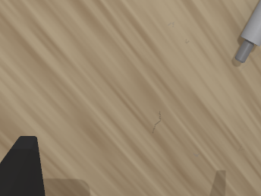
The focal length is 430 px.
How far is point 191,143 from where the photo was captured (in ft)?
0.743

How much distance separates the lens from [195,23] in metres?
0.206

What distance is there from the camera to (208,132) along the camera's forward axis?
22.6 centimetres

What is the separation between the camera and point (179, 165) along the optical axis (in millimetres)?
229

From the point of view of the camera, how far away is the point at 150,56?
0.683 feet
